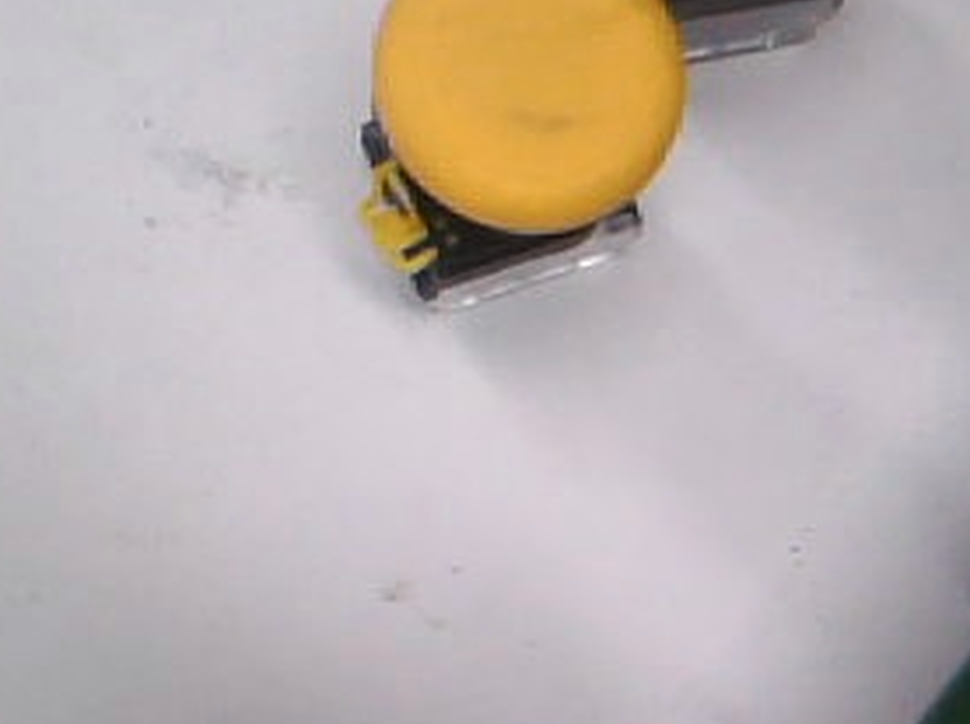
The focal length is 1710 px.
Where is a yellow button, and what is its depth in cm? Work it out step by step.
Location: (530, 54)
Edges: (376, 78), (684, 78)
Size in pixels = 684 - 376 = 308 px
Real size ≈ 3.8 cm
Depth = focal length * real size / size in pixels = 1710 * 3.8 / 308 = 21.1 cm
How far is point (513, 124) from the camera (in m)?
0.21
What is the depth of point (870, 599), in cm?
28.6
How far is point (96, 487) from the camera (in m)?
0.27
